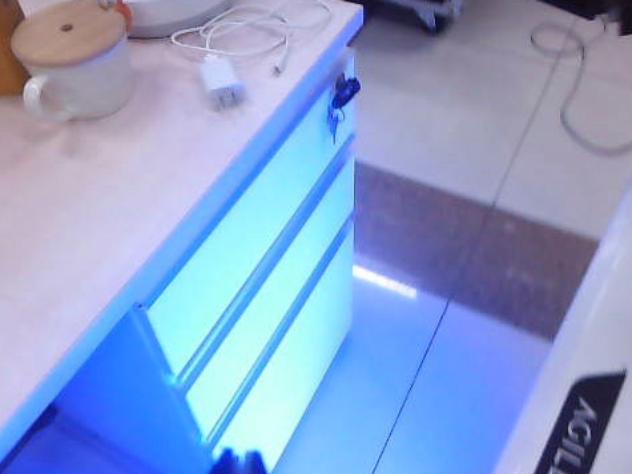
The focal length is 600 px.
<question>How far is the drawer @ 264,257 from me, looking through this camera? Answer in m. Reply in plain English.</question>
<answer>The distance between the lens and the drawer @ 264,257 is 0.721 m.</answer>
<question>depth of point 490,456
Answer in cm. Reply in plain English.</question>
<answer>The range from the camera to point 490,456 is 113.3 cm.</answer>
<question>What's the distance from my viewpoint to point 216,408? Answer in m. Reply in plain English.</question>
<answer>In camera coordinates, point 216,408 has a depth of 0.760 m.</answer>
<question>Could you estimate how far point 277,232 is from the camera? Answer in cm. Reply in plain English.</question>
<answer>The z-distance from the camera to point 277,232 is 73.1 cm.</answer>
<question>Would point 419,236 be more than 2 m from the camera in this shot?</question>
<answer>no</answer>
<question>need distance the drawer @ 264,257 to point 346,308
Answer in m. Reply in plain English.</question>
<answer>The 3D distance between the drawer @ 264,257 and point 346,308 comes to 0.499 m.</answer>
